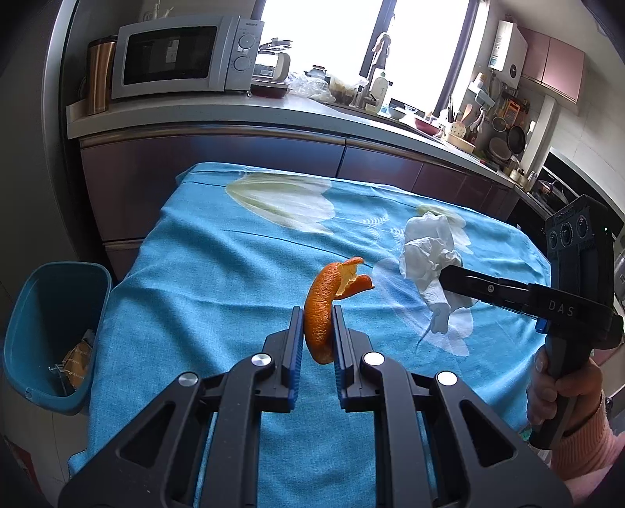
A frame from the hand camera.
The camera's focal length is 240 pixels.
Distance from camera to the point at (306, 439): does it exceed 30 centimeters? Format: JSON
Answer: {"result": false}
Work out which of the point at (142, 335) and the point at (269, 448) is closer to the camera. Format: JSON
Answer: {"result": "point at (269, 448)"}
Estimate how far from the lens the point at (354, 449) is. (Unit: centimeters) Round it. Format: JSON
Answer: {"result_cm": 12}
